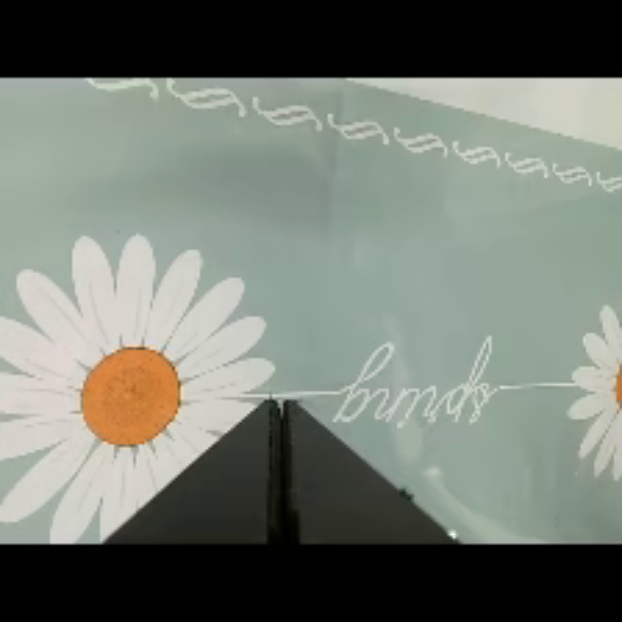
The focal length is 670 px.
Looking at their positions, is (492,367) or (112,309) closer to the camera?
(112,309)

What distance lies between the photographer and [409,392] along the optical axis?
0.320 meters

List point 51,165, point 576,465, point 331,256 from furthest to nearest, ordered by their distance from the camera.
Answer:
point 576,465
point 331,256
point 51,165

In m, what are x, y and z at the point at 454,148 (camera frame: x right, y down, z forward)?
(0.077, -0.081, 0.313)

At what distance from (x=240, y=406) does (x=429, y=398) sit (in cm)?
10.3

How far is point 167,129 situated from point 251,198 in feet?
0.137

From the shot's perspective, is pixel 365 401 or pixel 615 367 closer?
pixel 365 401

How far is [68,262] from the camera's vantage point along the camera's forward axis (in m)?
0.233

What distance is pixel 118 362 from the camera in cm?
24.6

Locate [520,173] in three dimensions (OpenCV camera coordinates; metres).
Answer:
(0.117, -0.075, 0.337)

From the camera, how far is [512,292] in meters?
0.345

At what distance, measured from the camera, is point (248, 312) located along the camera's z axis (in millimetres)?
271

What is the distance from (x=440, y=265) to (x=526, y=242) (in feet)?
0.194

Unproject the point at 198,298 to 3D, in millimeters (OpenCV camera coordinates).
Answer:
(-35, -9, 259)

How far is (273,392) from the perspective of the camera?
0.282 meters

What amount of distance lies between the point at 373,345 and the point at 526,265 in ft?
0.339

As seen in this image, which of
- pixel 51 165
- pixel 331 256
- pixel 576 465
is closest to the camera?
pixel 51 165

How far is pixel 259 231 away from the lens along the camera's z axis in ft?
0.881

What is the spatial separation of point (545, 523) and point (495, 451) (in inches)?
2.68

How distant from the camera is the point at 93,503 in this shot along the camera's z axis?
0.815ft

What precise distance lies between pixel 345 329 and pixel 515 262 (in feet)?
0.354

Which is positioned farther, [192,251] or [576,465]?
[576,465]

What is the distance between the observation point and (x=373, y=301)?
30.2 centimetres
